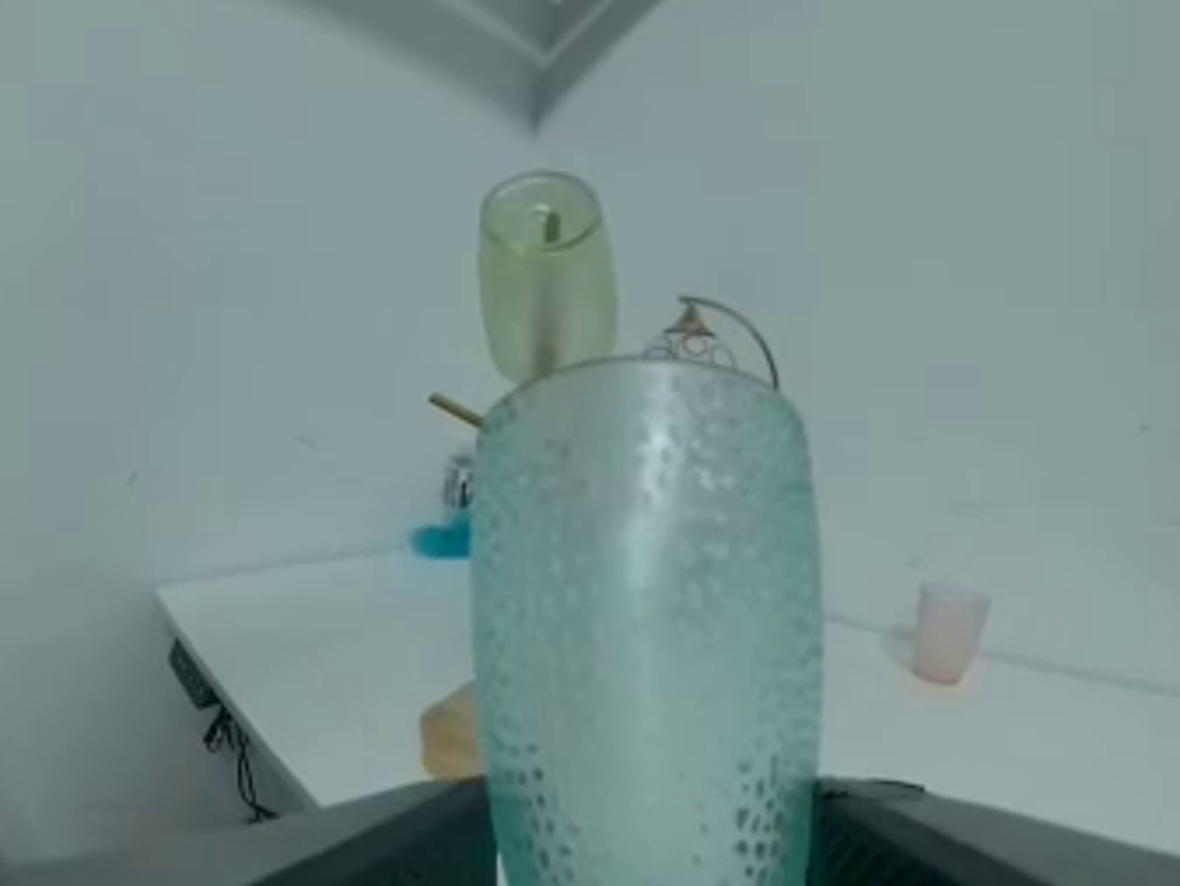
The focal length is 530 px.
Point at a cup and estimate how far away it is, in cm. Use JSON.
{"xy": [649, 572], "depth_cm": 8.0}
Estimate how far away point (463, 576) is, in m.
0.74
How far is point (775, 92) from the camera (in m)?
0.65
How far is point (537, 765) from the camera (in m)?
0.08
